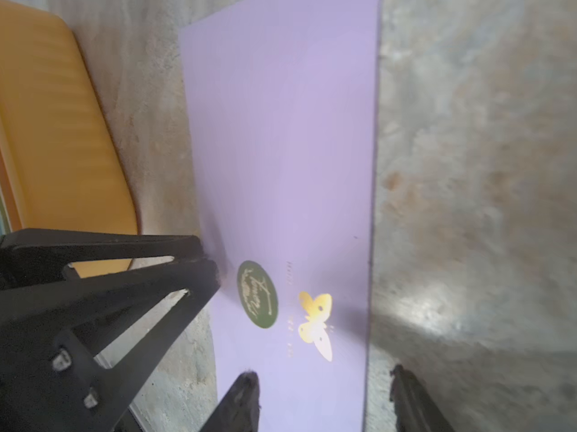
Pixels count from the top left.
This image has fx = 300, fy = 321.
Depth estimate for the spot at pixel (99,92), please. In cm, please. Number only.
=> 27.0
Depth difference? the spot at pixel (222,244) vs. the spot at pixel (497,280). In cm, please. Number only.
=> 9.6
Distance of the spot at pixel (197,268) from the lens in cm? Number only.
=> 16.3
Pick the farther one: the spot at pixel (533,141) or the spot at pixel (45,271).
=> spot at pixel (45,271)
